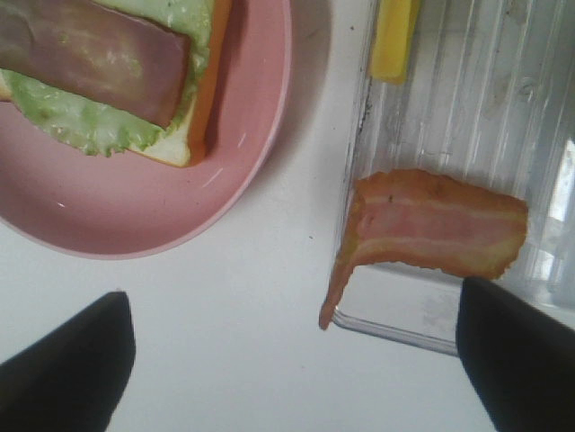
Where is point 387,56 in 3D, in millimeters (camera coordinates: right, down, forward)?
(29, -42, 132)

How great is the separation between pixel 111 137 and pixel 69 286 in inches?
4.54

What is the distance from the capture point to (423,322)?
0.704 feet

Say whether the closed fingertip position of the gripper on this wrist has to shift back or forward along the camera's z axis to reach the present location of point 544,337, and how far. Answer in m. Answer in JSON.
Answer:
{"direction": "back", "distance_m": 0.034}

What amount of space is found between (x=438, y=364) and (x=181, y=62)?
18.1 cm

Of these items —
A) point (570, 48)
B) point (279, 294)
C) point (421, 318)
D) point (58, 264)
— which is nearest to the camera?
point (570, 48)

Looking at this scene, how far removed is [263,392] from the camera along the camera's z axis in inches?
9.82

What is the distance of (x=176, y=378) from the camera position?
0.265m

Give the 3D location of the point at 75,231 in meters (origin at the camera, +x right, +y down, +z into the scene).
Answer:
(-0.112, 0.017, 0.239)

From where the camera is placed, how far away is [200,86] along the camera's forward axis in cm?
20.3

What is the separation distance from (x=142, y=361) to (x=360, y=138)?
0.601ft

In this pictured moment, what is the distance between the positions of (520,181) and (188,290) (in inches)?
6.96

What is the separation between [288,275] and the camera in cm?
23.6

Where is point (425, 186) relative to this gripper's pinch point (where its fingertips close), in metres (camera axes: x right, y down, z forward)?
(0.062, -0.037, 0.082)

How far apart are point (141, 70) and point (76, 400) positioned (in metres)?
0.146

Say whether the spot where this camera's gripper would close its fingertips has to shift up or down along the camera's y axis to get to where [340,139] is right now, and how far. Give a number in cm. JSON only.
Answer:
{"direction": "up", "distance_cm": 6.0}

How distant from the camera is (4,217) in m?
0.232

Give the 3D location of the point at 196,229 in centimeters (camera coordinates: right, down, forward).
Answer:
(-4.3, 1.4, 20.9)

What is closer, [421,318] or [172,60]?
[172,60]

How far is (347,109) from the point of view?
21.5 centimetres

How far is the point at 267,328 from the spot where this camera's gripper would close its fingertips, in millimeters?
129

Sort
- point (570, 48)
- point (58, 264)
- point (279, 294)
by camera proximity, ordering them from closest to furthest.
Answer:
1. point (570, 48)
2. point (279, 294)
3. point (58, 264)

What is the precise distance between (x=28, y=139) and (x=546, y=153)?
249 mm

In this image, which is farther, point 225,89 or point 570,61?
point 225,89

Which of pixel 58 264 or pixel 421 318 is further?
pixel 58 264

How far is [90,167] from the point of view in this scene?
0.807 feet

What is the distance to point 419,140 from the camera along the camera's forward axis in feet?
0.681
